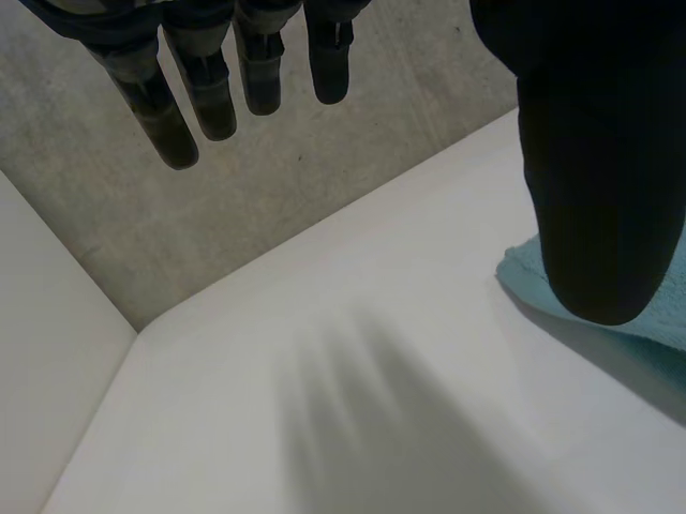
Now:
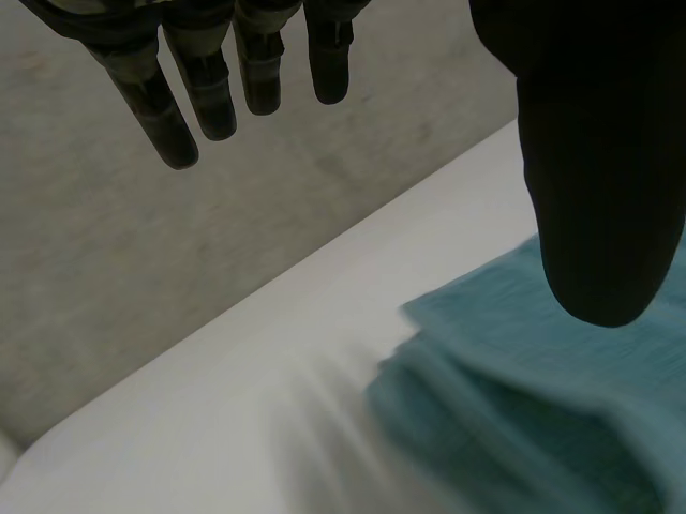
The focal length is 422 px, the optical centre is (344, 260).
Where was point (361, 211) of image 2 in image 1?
[458, 132]
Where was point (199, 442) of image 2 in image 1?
[311, 323]
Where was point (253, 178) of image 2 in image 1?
[353, 89]
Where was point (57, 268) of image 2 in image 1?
[169, 168]
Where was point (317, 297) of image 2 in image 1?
[417, 208]
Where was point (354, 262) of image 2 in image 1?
[454, 178]
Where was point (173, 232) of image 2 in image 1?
[273, 141]
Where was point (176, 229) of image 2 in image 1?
[276, 138]
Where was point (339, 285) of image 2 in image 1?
[440, 197]
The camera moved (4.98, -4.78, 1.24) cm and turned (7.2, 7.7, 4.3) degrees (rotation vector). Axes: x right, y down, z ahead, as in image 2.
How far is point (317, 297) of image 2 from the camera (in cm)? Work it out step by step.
In image 1: (417, 208)
Lens distortion: small
With the camera's turn undone = (417, 208) rotated by (-7.2, -7.7, -4.3) degrees = (357, 259)
Parallax in x = 357 − 317 = 40 px
Pixels from centre = 357 − 344 = 13 px
Depth = (focal length × move right − pixels from centre × move ahead) ÷ parallax = (422 × 4.98 − 13 × 1.24) ÷ 40 = (2101.56 − 16.12) ÷ 40 = 2085.44 ÷ 40 = 52.1 cm
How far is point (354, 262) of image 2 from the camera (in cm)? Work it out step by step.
In image 1: (454, 178)
Lens distortion: small
With the camera's turn undone = (454, 178) rotated by (-7.2, -7.7, -4.3) degrees = (390, 228)
Parallax in x = 390 − 354 = 36 px
Pixels from centre = 390 − 344 = 46 px
Depth = (focal length × move right − pixels from centre × move ahead) ÷ parallax = (422 × 4.98 − 46 × 1.24) ÷ 36 = (2101.56 − 57.04) ÷ 36 = 2044.52 ÷ 36 = 56.8 cm
